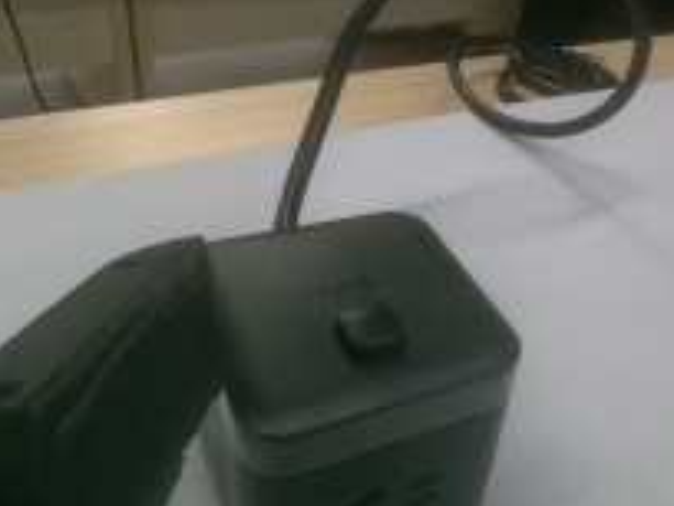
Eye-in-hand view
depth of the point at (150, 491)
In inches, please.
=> 3.3 inches.
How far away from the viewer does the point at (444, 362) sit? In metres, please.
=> 0.141 metres.
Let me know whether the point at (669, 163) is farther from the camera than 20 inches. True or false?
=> False.
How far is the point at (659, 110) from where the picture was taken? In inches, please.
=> 14.7 inches.
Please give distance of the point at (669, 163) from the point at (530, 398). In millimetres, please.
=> 180 millimetres.
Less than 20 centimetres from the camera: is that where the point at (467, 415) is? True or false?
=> True.
